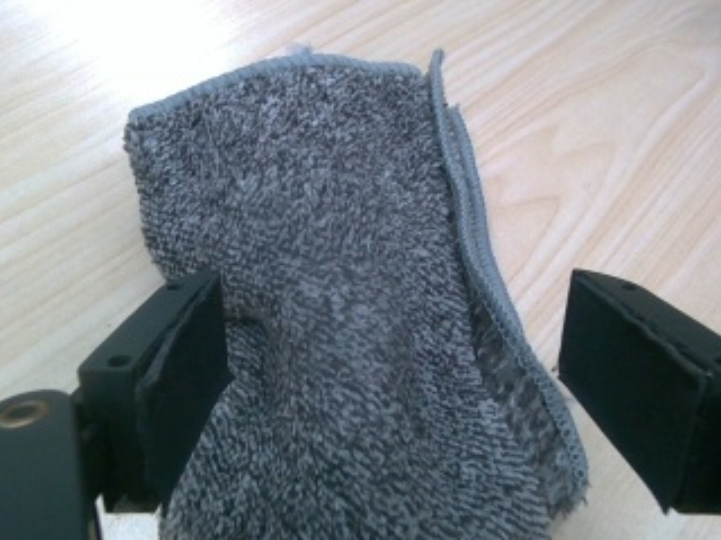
### Is the point at (719, 442) nearer the camera than the folded grey terry towel located at (352, 280) is? (yes/no)
Yes.

### Is the point at (404, 401) nearer the camera than the point at (59, 133) is? (yes/no)
Yes.

### Is the point at (586, 442) nearer the camera than the point at (483, 446) is? (yes/no)
No.

### Is the point at (478, 201) nearer the camera than the point at (665, 320) is? (yes/no)
No.

### How far from the point at (719, 442) is the point at (59, 133)? Round it.
0.22 m.

